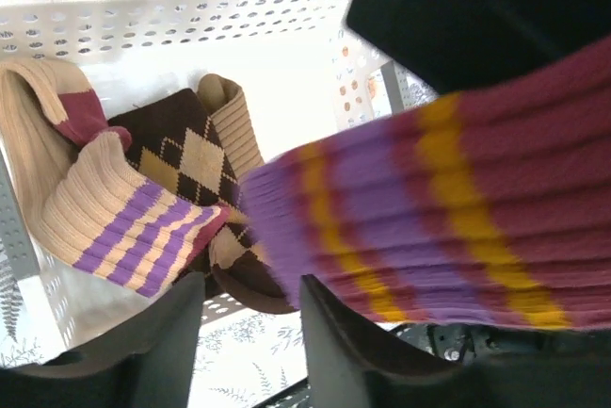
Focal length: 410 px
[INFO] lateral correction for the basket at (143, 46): Left
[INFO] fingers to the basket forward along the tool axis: 215 millimetres
